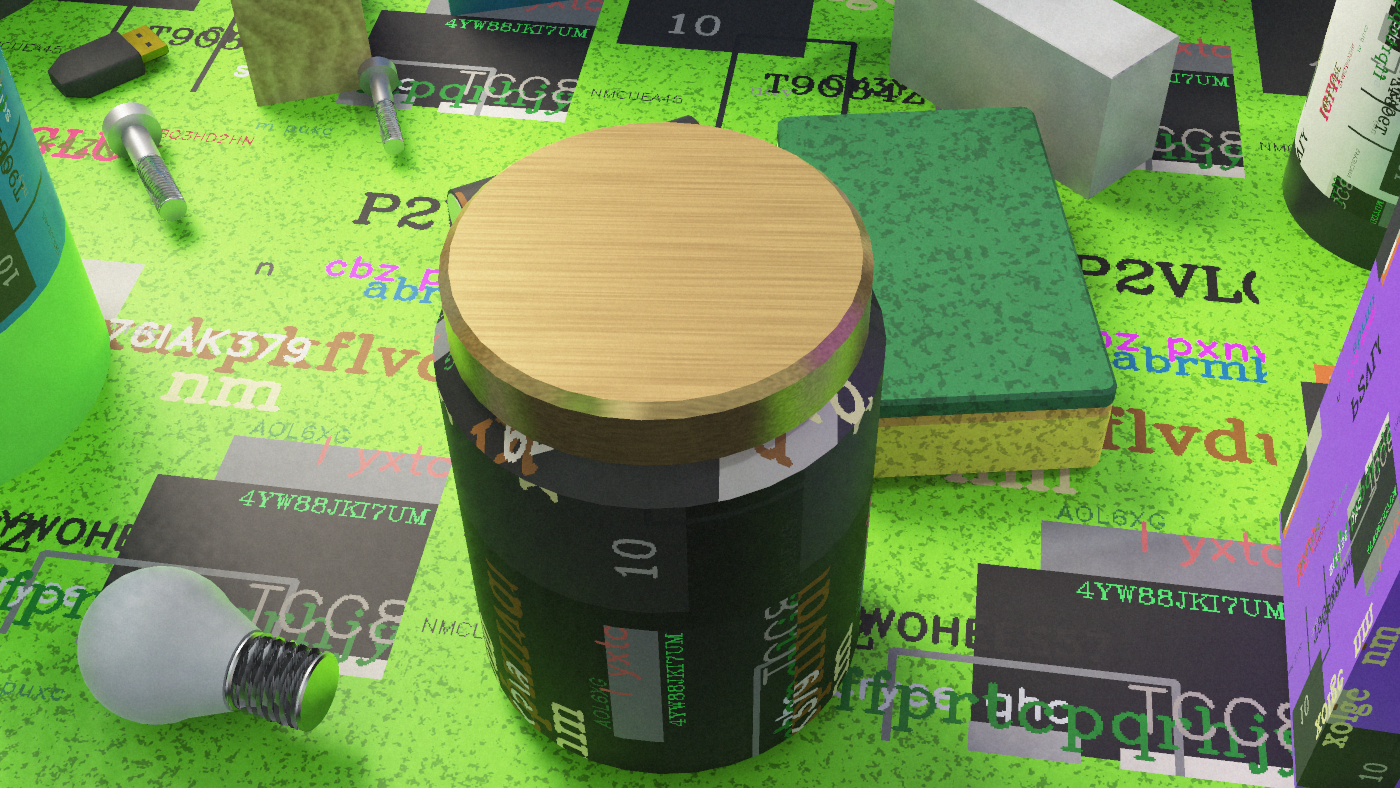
How much is the distance from the jar @ (663, 438) to the bolt @ (381, 89)? (in cm) Round it. Say it as you would aloud.
twenty-six centimetres
Please report the distance between the lens and the bolt @ (381, 89). (in cm) Round it. Say it as you would aloud.
forty-nine centimetres
Tell me how far into the scene the sponge @ (969, 290) sits, measured from the camera. (in cm) Round it. Say it as you would aloud.
forty centimetres
I wonder if point (1168, 137) is further away from the camera than point (445, 651). Write 1 for yes and 0 for no.
1
What's the difference between how far the bulb @ (195, 656) is and how far the jar @ (663, 438) is from the camera? (in cm) Round it. Say it as you would aloud.
seven centimetres
Depth of point (1259, 734) from the viewer? (in cm) Round it. Say it as you would aloud.
thirty-five centimetres
